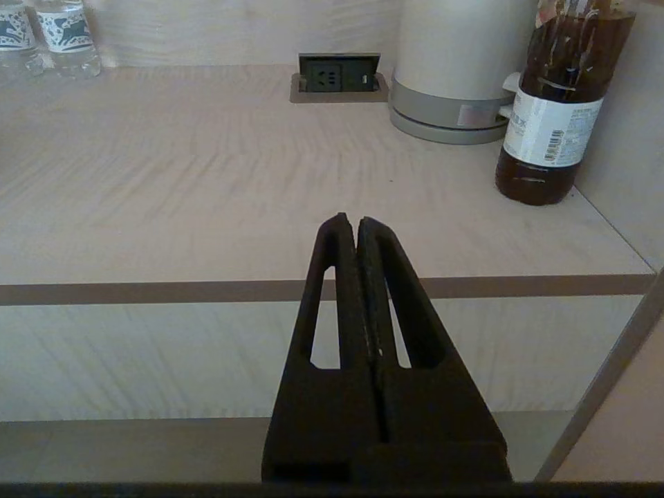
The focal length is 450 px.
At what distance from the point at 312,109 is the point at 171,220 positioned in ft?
0.872

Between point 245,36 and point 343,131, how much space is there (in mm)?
302

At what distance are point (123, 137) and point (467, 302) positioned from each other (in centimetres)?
40.7

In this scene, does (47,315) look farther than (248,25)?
No

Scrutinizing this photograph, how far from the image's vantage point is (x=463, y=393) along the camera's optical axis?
77mm

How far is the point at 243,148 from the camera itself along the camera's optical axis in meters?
0.471

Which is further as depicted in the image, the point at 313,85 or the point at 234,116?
the point at 313,85

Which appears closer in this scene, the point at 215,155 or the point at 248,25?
the point at 215,155

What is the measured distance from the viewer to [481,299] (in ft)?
1.024

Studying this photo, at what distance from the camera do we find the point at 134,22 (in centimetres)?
66.4

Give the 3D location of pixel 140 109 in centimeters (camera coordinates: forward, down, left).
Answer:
(56.2, -17.7, 24.4)

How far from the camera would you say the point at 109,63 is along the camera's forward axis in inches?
27.45

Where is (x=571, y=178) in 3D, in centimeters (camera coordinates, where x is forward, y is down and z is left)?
(35.8, -5.6, -19.1)

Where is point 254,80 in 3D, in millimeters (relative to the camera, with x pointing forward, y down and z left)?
(643, -243, 113)

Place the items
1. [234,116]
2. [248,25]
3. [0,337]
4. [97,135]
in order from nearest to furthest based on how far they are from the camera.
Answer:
[0,337]
[97,135]
[234,116]
[248,25]

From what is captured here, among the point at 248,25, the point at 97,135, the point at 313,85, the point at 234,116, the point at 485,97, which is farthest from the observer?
the point at 248,25

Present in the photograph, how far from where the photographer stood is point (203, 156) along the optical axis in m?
0.457

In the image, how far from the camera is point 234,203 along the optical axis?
1.266ft

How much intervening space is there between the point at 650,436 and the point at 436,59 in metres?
0.374

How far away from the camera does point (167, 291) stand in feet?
0.995

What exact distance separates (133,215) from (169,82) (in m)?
0.348

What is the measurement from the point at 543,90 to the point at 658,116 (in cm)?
7.5

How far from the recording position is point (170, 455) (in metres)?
0.931
